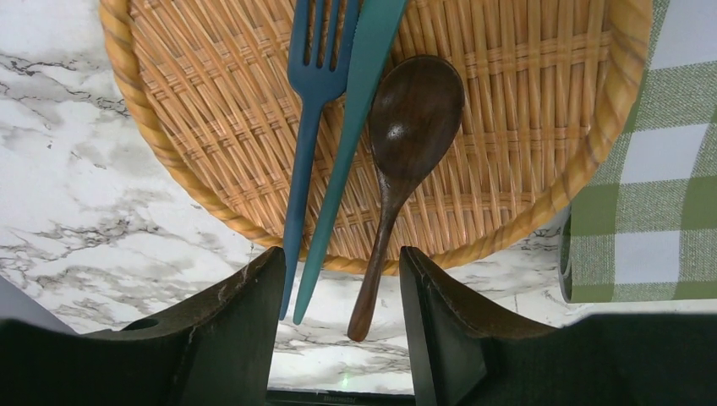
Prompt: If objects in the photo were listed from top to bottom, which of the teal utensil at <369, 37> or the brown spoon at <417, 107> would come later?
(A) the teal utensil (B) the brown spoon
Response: (B)

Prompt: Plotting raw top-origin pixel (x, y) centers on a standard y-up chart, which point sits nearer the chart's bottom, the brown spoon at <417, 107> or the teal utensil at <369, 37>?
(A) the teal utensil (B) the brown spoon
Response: (A)

